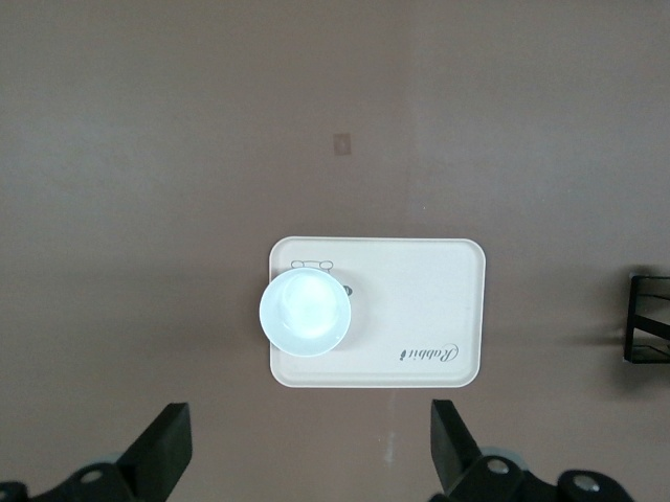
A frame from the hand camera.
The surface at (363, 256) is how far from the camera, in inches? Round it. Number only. 23
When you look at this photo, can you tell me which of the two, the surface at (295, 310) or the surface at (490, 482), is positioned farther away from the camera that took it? surface at (295, 310)
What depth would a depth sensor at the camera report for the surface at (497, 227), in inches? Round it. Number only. 23
